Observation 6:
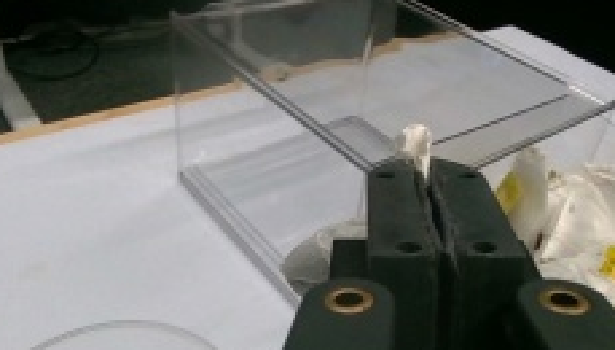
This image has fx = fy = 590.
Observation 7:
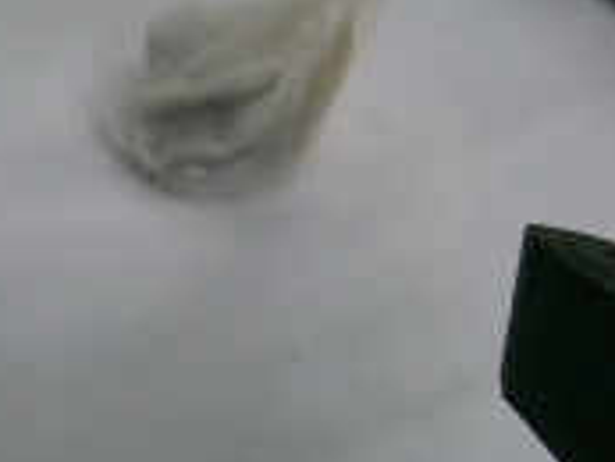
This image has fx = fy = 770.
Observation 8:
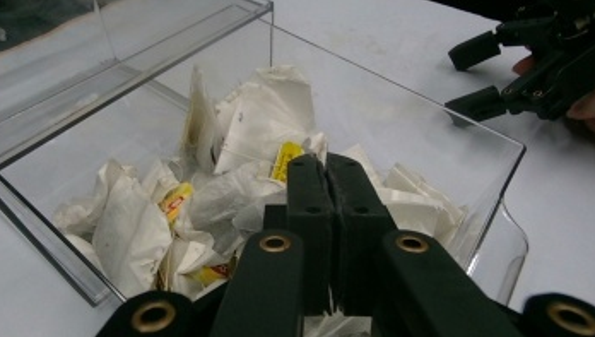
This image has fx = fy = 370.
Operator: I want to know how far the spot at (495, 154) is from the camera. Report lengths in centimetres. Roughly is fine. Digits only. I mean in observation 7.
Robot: 18
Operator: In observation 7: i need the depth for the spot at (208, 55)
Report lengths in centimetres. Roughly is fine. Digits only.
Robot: 12
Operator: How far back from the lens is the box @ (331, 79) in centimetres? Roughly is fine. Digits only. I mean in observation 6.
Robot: 43
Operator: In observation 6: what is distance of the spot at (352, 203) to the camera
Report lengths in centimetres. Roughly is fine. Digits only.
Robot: 24
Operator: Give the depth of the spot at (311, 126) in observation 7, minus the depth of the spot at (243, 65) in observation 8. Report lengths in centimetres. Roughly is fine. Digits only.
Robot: -6
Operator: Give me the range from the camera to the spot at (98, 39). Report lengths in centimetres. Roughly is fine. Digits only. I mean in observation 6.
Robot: 203
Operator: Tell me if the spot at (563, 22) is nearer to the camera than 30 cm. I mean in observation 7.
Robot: yep
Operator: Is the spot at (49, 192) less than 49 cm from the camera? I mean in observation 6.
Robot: yep
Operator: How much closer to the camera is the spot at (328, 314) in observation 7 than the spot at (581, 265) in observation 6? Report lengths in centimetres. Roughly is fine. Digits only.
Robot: 9
